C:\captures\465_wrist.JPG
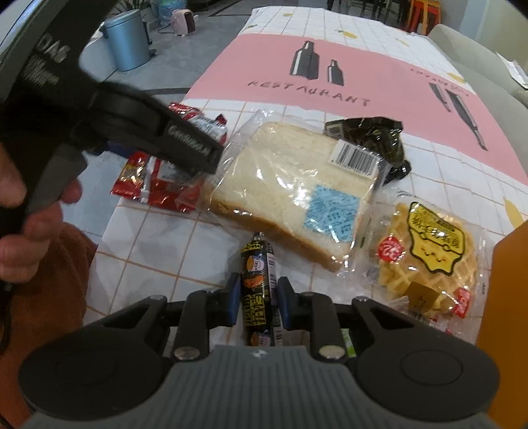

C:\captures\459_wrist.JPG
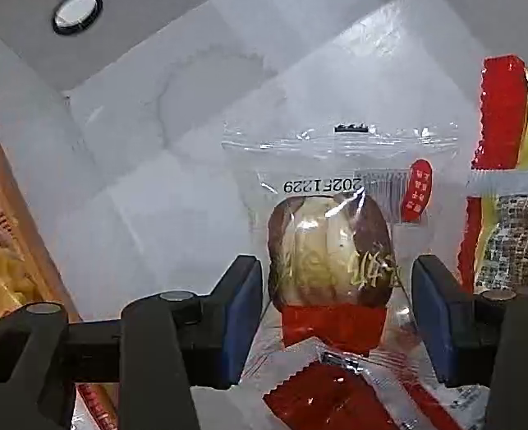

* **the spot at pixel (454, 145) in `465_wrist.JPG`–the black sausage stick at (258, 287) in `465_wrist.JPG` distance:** 295 millimeters.
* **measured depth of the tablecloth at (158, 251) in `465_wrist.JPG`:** 165 millimeters.
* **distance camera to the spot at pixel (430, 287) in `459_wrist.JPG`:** 119 millimeters.
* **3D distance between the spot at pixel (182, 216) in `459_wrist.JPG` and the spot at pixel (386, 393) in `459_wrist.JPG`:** 108 millimeters.
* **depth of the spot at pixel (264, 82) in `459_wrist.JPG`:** 259 millimeters.
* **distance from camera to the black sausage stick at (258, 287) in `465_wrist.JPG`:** 123 millimeters.
